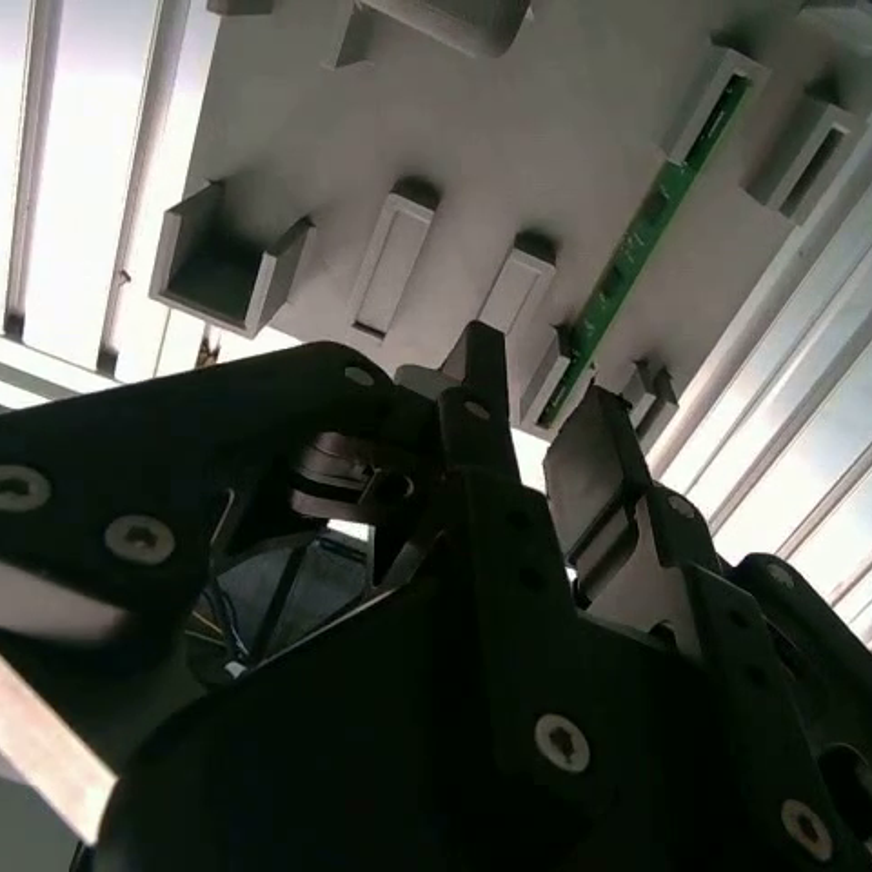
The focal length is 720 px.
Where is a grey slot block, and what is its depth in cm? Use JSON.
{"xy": [213, 277], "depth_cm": 26.0}
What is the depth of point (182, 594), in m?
0.067
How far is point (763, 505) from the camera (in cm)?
33.0
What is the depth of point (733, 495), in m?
0.329
